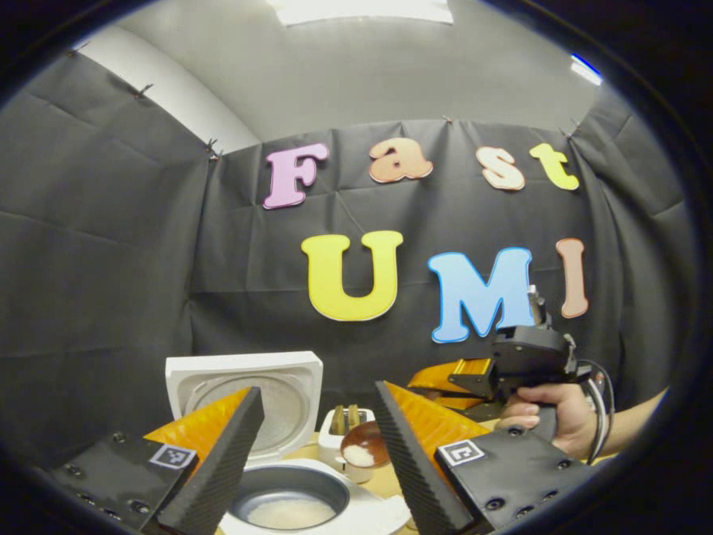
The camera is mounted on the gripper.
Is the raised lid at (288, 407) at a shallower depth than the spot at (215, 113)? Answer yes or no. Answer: Yes.
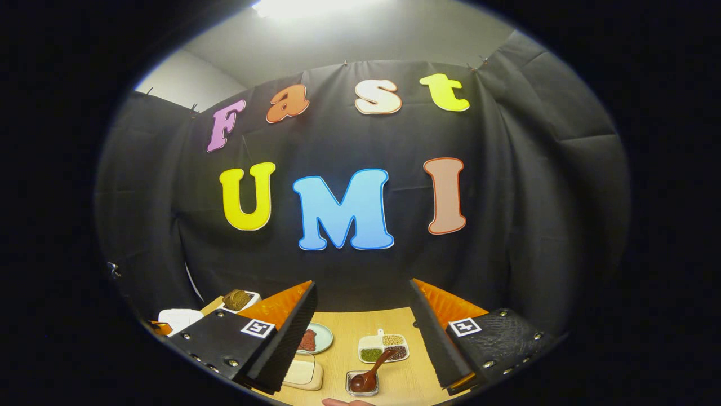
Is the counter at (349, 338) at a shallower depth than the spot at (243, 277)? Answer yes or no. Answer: Yes.
